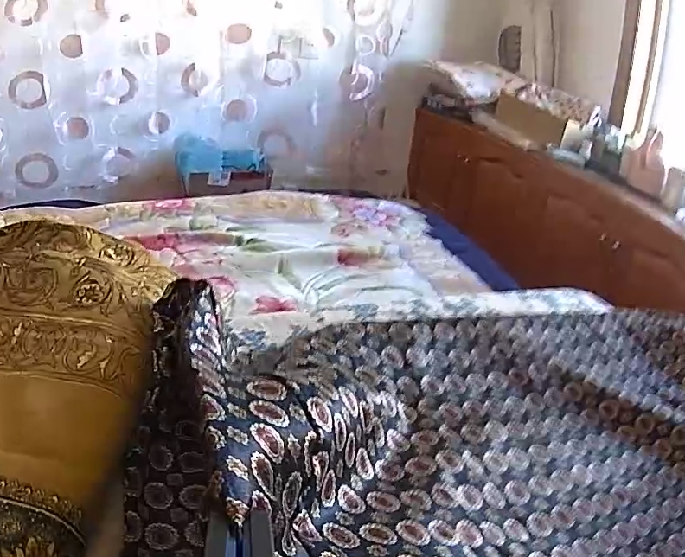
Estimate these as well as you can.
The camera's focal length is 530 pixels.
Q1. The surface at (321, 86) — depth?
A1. Roughly 1962 millimeters.

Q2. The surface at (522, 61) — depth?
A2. Roughly 1979 millimeters.

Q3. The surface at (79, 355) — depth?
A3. Roughly 220 millimeters.

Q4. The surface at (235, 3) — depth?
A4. Roughly 1716 millimeters.

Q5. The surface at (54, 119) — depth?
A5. Roughly 1590 millimeters.

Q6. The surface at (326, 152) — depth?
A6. Roughly 2081 millimeters.

